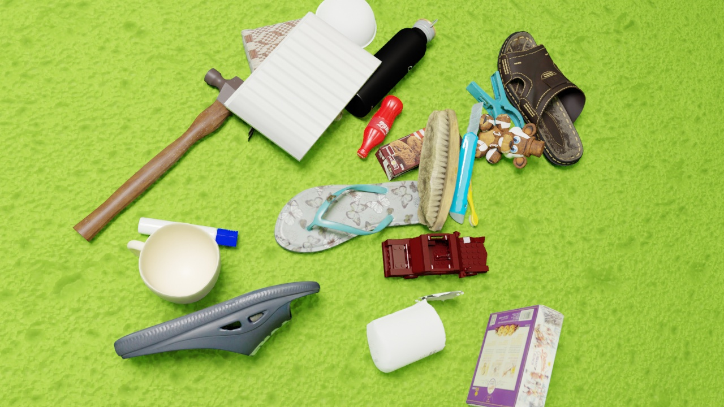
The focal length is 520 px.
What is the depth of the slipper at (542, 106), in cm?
92.9
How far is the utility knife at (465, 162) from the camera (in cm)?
85.8
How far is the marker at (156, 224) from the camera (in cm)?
73.4
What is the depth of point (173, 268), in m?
0.635
